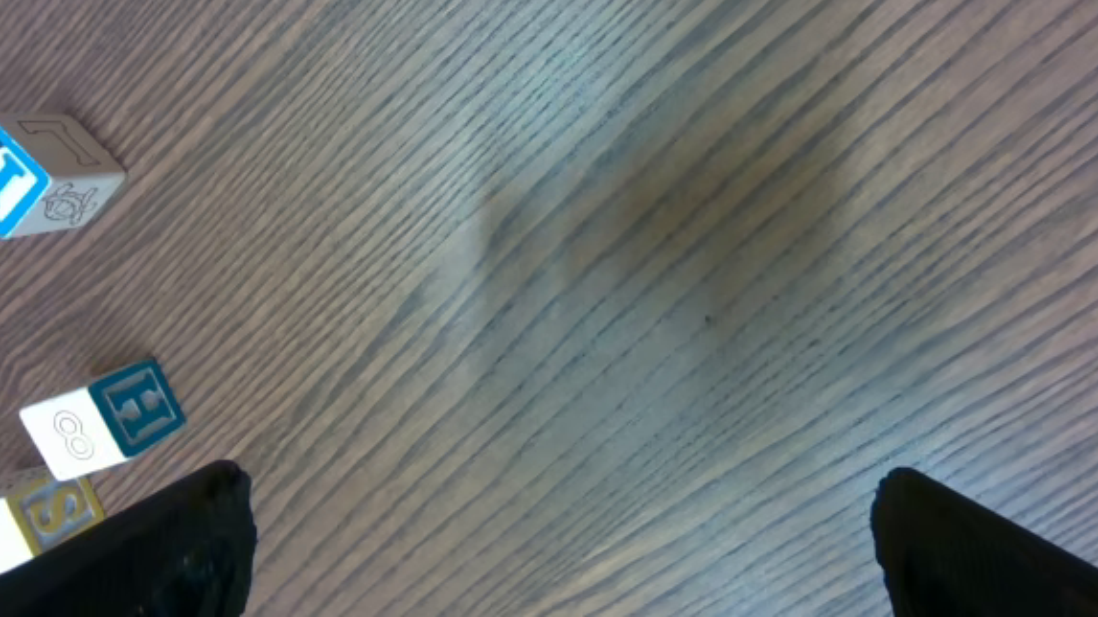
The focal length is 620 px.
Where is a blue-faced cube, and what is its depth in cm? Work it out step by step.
Position in the image: (48, 175)
Edges: (46, 115), (46, 230)
Size in the image = 230 - 115 = 115 px
Real size ≈ 4.1 cm
Distance = focal length · real size / size in the image = 620 · 4.1 / 115 = 22.1 cm
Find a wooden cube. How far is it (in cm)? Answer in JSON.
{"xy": [35, 510], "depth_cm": 24.0}
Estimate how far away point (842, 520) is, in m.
0.23
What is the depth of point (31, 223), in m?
0.21
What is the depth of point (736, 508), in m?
0.23
